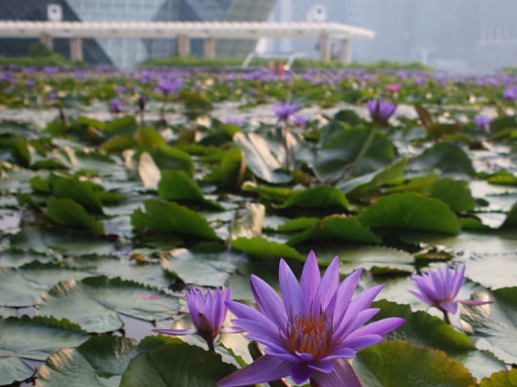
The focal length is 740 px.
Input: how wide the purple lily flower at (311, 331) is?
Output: about 12.1 centimetres
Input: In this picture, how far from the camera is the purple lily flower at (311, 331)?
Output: about 58.0 centimetres
